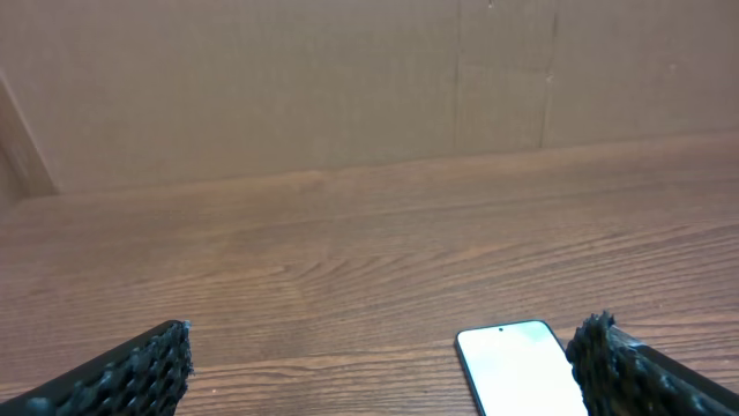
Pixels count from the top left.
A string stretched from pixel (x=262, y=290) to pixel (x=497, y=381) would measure 22.8 cm.
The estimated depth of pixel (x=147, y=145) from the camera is 59.2 cm.
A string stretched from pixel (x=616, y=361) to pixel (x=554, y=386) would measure 20.8 cm.
